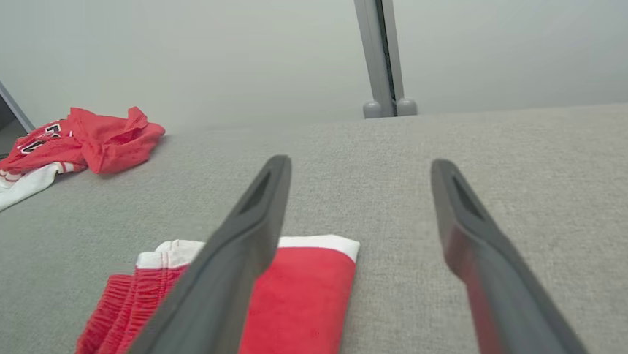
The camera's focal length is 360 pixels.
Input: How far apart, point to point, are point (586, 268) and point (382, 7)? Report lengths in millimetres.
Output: The distance separating point (586, 268) and point (382, 7) is roughly 531 millimetres.
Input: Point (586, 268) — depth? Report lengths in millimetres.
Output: The camera sees point (586, 268) at a depth of 198 millimetres.
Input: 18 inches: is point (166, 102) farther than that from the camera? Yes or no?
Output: Yes
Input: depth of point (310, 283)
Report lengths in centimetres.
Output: Looking through the camera, point (310, 283) is about 21.4 centimetres away.
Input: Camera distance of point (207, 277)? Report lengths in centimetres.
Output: The range from the camera to point (207, 277) is 7.3 centimetres.
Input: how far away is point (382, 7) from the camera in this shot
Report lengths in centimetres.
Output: Point (382, 7) sits 59.3 centimetres from the camera.
